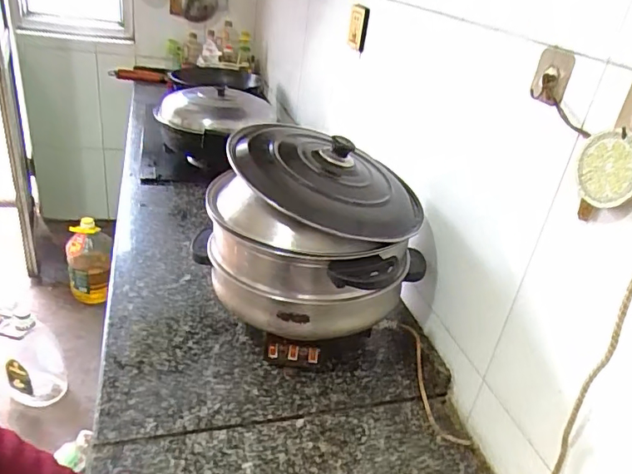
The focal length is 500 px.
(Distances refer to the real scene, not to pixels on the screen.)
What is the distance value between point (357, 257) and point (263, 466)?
1.003ft

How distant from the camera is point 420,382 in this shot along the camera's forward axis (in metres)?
0.829

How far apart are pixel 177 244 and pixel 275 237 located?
48.9 centimetres

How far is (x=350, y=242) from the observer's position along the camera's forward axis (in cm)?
67.0

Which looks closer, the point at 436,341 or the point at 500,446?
the point at 500,446

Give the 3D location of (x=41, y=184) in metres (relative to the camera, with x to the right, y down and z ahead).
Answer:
(-1.400, -0.270, 2.621)

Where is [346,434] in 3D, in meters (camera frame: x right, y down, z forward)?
(0.045, 0.289, 0.725)

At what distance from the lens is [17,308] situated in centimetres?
210.9

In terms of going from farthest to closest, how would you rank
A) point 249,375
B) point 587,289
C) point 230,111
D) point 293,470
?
1. point 230,111
2. point 249,375
3. point 293,470
4. point 587,289

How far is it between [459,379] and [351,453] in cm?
22.7

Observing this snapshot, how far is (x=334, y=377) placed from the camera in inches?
32.12

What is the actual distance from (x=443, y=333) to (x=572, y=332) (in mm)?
258

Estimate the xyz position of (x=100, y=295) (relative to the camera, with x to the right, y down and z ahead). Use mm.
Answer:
(-879, 239, 2076)

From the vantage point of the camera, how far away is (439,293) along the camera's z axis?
2.828 feet

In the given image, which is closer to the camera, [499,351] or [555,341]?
[555,341]

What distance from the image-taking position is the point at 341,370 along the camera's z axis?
32.67 inches

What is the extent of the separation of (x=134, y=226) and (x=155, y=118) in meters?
0.384

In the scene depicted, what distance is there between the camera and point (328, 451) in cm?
69.3

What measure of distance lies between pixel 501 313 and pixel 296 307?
29.7 cm

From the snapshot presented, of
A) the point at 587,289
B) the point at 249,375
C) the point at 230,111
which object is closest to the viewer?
the point at 587,289

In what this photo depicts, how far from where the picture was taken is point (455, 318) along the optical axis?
2.693 feet

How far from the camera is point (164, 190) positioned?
1.386 metres
